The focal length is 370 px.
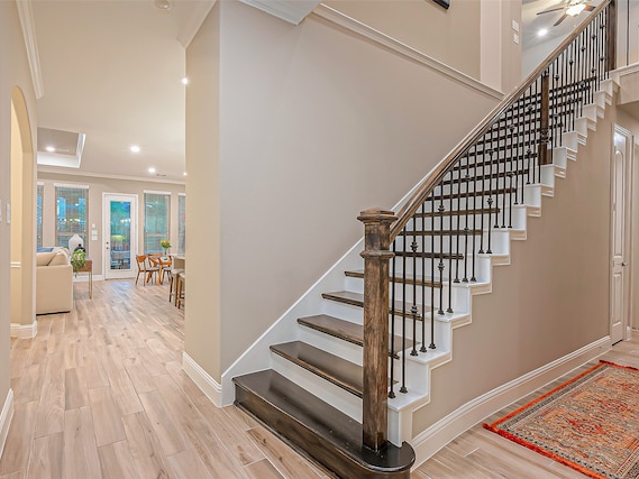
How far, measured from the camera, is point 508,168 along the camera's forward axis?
3827 millimetres

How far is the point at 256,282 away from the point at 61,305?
4.30 metres

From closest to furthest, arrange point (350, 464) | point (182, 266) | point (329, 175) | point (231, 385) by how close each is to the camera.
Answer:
point (350, 464)
point (231, 385)
point (329, 175)
point (182, 266)

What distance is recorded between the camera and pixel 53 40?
319cm

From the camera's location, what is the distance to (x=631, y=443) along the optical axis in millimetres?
2155

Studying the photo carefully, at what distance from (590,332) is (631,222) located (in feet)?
5.66

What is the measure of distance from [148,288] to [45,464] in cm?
649

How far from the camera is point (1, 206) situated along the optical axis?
2.09 m

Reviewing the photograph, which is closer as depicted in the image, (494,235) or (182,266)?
(494,235)

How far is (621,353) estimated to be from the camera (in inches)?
152

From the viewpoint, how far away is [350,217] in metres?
3.28

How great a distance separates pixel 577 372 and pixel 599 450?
4.72 ft

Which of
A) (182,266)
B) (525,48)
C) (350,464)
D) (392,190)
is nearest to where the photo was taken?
(350,464)

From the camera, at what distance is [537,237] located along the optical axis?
9.41 ft

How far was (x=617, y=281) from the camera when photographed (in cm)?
419

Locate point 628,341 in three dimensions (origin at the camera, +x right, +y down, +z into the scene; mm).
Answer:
(3548, 1175, 4297)

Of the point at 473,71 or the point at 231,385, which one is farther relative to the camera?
the point at 473,71

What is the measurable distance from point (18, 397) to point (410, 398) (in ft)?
9.01

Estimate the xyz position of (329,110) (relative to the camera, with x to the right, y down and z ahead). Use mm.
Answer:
(83, -1095, 3097)

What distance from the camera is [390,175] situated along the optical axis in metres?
3.64

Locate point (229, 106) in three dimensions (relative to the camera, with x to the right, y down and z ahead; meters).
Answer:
(-0.63, -0.94, 2.54)

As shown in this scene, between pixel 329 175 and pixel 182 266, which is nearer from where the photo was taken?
pixel 329 175

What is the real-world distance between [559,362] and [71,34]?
16.6 feet
